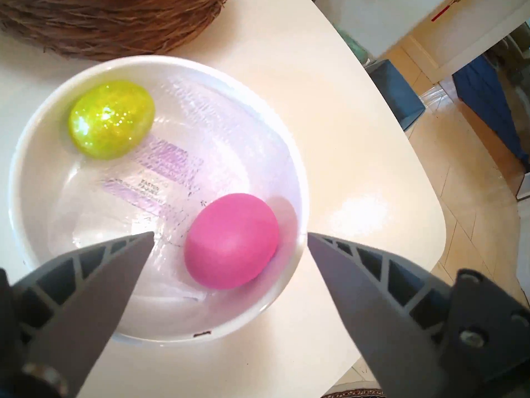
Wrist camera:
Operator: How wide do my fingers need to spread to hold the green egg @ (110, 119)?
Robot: The span of the green egg @ (110, 119) from edge to edge is 42 mm.
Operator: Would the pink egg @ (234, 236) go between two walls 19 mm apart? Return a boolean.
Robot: False
